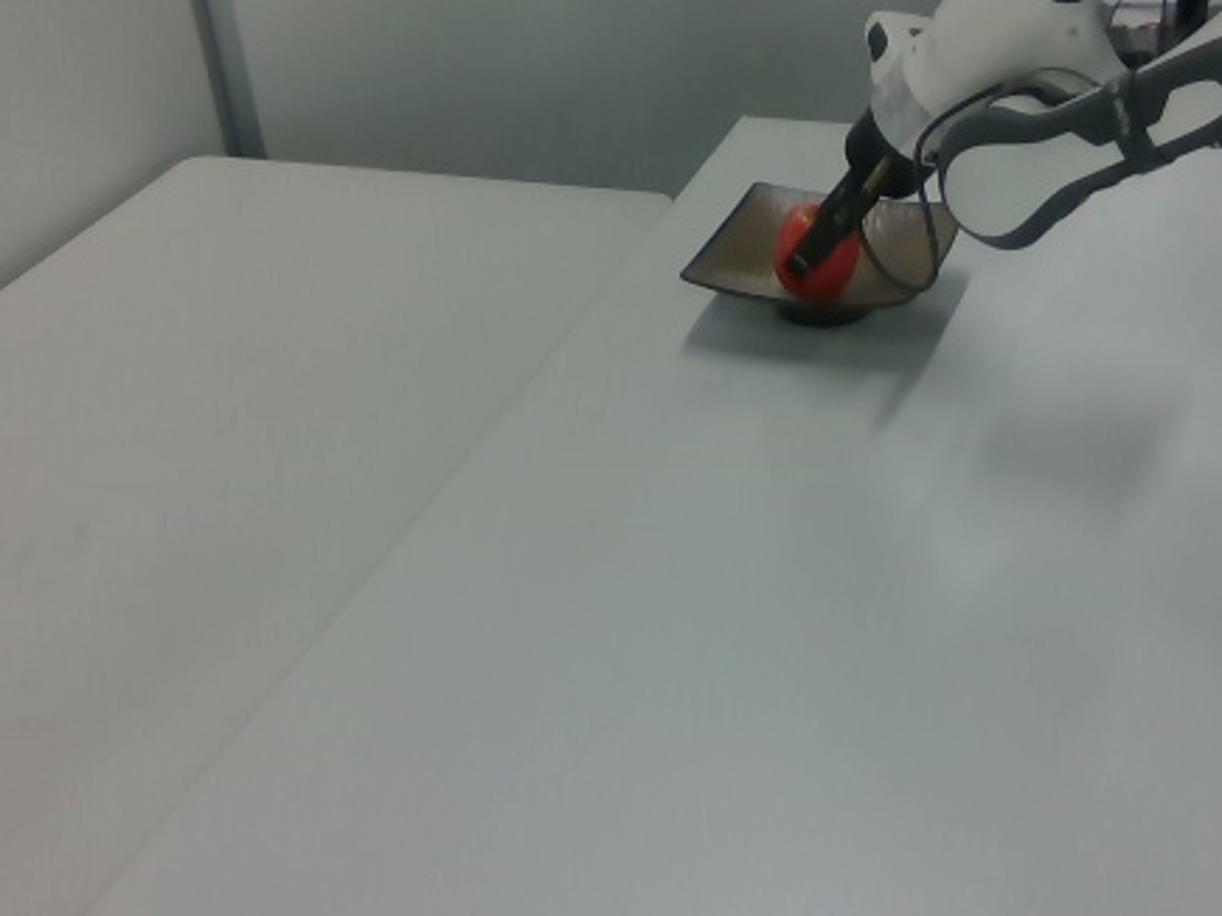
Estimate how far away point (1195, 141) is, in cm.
111.4
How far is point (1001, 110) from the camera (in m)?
1.208
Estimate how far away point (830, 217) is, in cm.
139.1
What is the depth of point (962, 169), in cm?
120.7
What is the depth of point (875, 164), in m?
1.371
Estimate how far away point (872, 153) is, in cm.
136.6
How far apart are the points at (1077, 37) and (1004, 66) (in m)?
0.054
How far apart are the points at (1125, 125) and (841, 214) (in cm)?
30.5
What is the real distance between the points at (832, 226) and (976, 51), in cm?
20.1
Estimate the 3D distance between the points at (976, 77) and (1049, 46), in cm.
5.7
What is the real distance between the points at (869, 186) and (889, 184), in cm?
1.7
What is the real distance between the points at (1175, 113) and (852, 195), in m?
0.344
